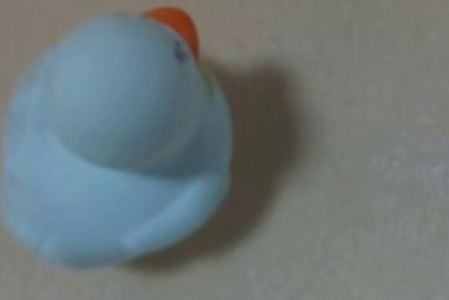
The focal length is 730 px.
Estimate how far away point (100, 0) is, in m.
0.176
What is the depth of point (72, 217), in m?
0.153
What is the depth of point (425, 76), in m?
0.176
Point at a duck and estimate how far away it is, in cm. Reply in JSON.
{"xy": [116, 141], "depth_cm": 14.0}
